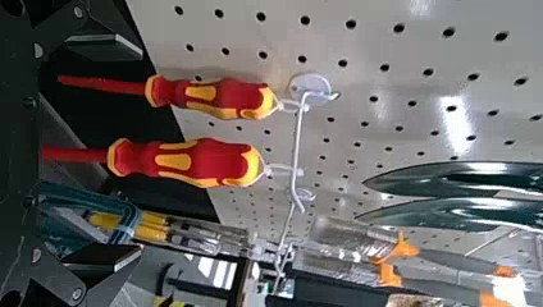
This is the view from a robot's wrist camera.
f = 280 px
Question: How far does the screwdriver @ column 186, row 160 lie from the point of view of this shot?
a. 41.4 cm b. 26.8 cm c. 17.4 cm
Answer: c

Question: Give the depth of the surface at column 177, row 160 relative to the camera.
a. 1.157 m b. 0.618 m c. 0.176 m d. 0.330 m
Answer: c

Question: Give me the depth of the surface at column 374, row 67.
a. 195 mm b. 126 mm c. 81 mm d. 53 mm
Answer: a

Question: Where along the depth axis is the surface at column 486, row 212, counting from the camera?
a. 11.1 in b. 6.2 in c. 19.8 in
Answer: b

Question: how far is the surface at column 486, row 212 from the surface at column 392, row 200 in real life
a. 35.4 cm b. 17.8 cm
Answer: b

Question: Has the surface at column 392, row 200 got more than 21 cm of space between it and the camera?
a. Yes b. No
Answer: a

